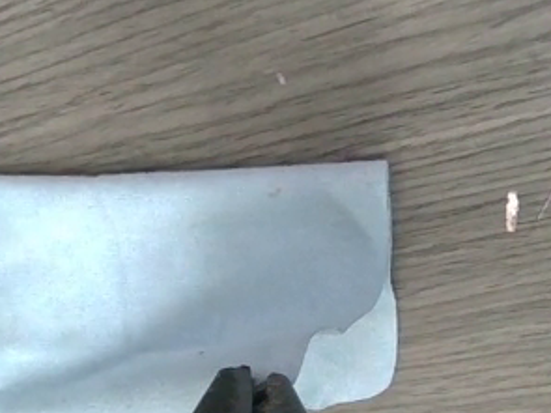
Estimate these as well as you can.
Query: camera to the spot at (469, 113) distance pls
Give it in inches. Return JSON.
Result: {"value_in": 6.4}
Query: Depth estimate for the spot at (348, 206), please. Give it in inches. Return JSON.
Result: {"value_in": 6.7}
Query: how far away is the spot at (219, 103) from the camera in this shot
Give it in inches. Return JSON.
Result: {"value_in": 6.8}
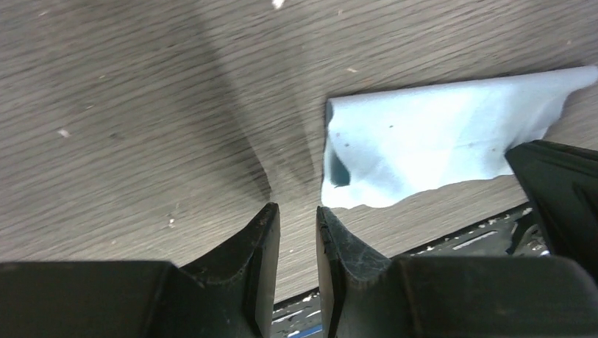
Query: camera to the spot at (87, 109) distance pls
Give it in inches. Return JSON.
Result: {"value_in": 3.9}
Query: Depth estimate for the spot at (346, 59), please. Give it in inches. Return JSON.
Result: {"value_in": 4.5}
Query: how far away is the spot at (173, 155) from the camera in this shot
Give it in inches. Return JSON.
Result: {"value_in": 4.7}
